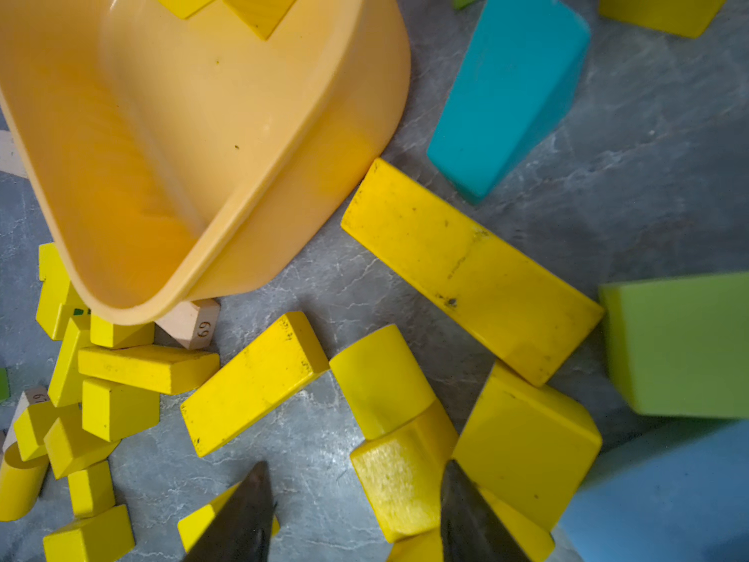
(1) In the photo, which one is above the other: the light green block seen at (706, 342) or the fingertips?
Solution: the light green block seen at (706, 342)
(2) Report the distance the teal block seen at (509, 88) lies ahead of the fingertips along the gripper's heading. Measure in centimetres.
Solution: 4.9 cm
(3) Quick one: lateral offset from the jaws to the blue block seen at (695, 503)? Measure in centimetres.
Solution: right: 9.0 cm
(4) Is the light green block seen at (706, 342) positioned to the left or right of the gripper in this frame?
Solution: right
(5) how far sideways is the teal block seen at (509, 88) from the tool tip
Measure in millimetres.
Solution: right: 44 mm
